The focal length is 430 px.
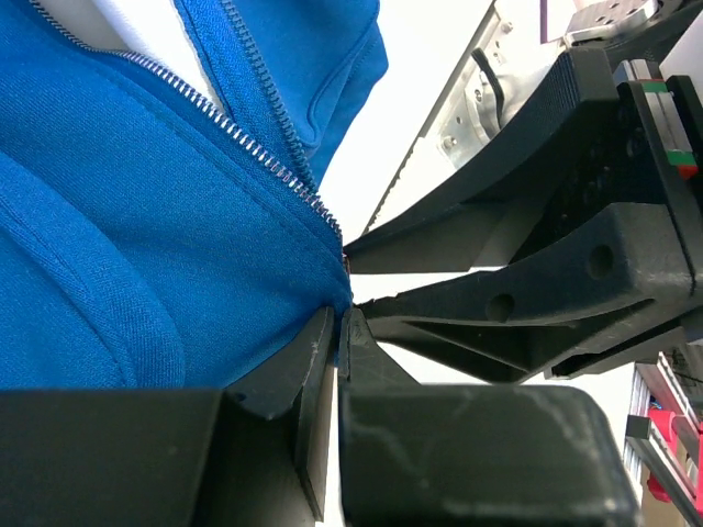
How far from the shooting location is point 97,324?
0.112 metres

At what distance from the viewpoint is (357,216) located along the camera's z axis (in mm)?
280

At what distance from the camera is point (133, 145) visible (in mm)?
119

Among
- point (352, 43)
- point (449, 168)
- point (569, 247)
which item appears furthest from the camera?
point (449, 168)

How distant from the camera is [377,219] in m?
0.292

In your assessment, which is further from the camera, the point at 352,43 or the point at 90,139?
the point at 352,43

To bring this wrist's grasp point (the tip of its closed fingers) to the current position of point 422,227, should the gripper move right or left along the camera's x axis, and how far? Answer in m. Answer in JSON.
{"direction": "right", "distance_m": 0.031}

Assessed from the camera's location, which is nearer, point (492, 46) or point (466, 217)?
point (466, 217)

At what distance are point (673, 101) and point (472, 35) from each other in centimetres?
35.6

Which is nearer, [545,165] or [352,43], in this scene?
[545,165]

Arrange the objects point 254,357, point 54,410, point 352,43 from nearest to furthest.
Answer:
point 54,410, point 254,357, point 352,43

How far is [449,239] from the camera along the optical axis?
16.5cm

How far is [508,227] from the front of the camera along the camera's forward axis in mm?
158

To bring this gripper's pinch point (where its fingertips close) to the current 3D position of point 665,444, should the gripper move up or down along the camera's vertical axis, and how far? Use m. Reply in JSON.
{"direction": "down", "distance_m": 0.228}

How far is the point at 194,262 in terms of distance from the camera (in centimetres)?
13.1

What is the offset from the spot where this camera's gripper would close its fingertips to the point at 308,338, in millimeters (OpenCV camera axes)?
(-6, 1, -39)

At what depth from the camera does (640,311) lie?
0.099 m

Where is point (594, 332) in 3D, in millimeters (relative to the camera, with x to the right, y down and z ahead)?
(65, 17, 116)

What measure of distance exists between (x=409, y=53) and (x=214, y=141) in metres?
0.264

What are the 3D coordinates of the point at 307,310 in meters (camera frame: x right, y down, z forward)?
(-0.016, 0.014, 0.149)

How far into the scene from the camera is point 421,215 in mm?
157

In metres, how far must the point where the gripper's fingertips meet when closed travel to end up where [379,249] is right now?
0.036

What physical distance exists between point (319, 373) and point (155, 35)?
114 mm

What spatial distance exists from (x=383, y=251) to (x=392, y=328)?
1.22 inches

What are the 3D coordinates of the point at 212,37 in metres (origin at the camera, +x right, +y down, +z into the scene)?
(-0.045, -0.073, 0.135)

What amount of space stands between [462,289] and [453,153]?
245 millimetres

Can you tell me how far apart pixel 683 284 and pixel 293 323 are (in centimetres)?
10.9
